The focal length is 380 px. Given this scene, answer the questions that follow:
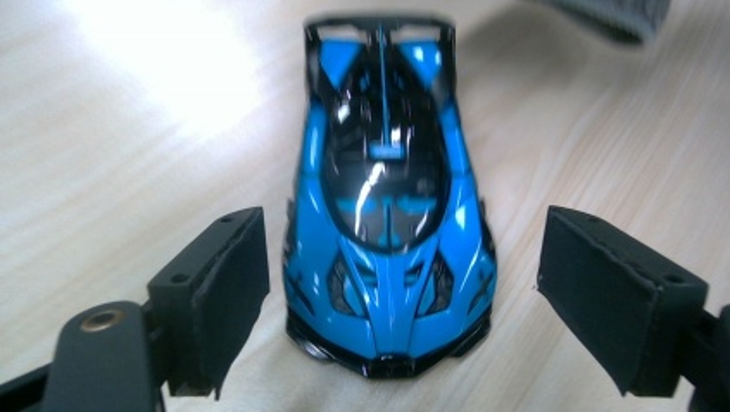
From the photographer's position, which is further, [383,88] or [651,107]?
[651,107]

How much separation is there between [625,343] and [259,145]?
152 mm

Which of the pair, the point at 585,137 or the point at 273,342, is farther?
the point at 585,137

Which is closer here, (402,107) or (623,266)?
(623,266)

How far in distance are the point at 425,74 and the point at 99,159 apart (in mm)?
149

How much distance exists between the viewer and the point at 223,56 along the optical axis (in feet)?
0.684

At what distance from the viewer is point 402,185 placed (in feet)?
0.417

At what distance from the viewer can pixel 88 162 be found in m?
0.165

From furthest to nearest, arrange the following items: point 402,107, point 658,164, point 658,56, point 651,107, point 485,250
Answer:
point 658,56, point 651,107, point 658,164, point 402,107, point 485,250

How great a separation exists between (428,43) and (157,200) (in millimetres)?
135

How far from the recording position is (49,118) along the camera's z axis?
18.0cm

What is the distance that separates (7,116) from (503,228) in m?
0.236

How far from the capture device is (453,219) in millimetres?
124

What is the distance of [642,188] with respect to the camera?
0.162 meters

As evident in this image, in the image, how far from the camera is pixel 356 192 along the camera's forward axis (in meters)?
0.127

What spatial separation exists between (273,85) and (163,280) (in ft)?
0.498

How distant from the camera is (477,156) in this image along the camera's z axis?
171 millimetres

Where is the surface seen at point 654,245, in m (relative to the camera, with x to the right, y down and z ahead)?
(0.115, 0.016, 0.147)

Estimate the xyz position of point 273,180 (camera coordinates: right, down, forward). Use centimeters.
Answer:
(-3.9, -1.1, 16.2)

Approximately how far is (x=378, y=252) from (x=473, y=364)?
0.049 meters

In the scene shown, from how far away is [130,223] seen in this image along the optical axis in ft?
0.489

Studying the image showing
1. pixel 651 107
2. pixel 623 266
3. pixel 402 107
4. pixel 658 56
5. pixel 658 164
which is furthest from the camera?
pixel 658 56

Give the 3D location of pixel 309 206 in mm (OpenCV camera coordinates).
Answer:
(-19, 0, 126)
